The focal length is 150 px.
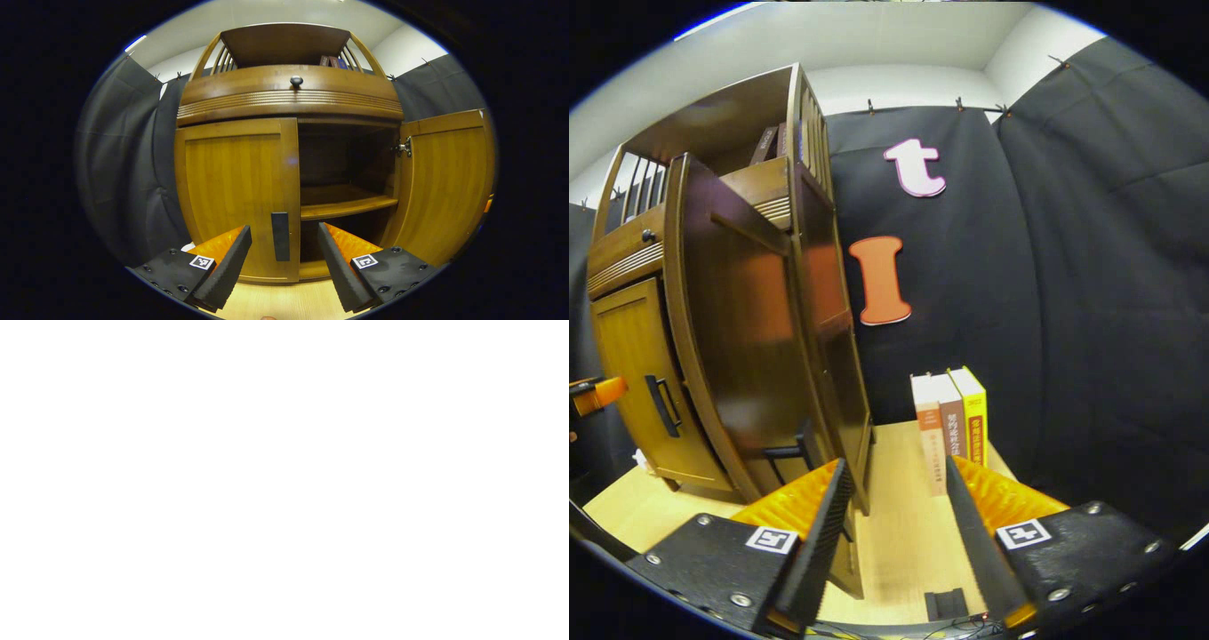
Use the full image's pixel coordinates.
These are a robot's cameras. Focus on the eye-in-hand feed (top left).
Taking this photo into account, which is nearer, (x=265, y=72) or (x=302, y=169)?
(x=265, y=72)

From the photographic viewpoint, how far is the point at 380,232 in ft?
1.122

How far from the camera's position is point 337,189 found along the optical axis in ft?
1.560

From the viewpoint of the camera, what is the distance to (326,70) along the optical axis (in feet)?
0.843

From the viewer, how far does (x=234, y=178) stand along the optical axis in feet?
0.869

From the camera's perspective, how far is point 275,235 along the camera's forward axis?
24.1 centimetres

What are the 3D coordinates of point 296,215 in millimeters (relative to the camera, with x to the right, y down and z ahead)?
(25, 121, 266)

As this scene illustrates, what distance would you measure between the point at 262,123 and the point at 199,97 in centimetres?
18.3

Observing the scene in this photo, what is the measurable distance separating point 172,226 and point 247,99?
106.1 cm

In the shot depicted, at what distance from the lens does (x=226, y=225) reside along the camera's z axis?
0.268 metres

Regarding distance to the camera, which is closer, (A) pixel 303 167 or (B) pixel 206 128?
(B) pixel 206 128

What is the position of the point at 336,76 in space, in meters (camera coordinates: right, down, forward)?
(0.118, -0.221, 0.256)

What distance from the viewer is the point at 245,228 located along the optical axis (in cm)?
13.5

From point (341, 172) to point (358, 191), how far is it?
0.654 ft

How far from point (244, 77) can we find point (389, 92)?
36.7 centimetres

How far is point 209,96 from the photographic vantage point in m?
0.260

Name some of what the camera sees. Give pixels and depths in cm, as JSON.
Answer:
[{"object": "brown wooden double-door shoe cabinet", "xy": [284, 178], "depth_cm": 26.6}]
